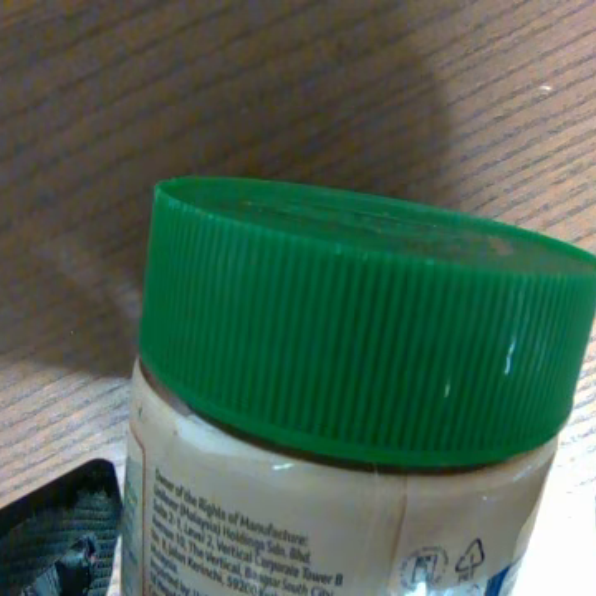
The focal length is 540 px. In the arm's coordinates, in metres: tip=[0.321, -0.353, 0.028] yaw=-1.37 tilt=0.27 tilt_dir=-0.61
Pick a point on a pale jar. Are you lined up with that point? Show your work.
Pale jar: pixel (320, 514)
Spot straight below the gripper: (326, 405)
Error right in the image: about -0.010 m
Error up in the image: about 0.018 m, after correcting for the viewing angle (in raw pixels, the point is below the landing spot)
Image right, in the arm's axes = (cos(yaw), sin(yaw)) = (cos(-1.37), sin(-1.37)) = (0.199, -0.980)
Image up, in the arm's axes = (-sin(yaw), cos(yaw)) = (0.980, 0.199)
Move = error right * image right + error up * image up = -0.010 * (0.199, -0.980) + 0.018 * (0.980, 0.199) = (0.016, 0.013) m
Goal = tip + move = (0.321, -0.353) + (0.016, 0.013) = (0.337, -0.340) m
Distance to move = sqrt(0.016^2 + 0.013^2) = 0.021 m
Lined up (within 0.02 m)? 0.021 >= 0.02, so no
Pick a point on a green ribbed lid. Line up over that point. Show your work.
Green ribbed lid: pixel (371, 323)
Spot straight below the gripper: (326, 405)
Error right in the image: about -0.003 m
Error up in the image: about 0.040 m
Image right, in the arm's axes = (cos(yaw), sin(yaw)) = (cos(-1.37), sin(-1.37)) = (0.199, -0.980)
Image up, in the arm's axes = (-sin(yaw), cos(yaw)) = (0.980, 0.199)
Move = error right * image right + error up * image up = -0.003 * (0.199, -0.980) + 0.040 * (0.980, 0.199) = (0.039, 0.011) m
Goal = tip + move = (0.321, -0.353) + (0.039, 0.011) = (0.360, -0.342) m
Distance to move = sqrt(0.039^2 + 0.011^2) = 0.041 m
Lined up before moving (within 0.02 m)? 0.041 >= 0.02, so no
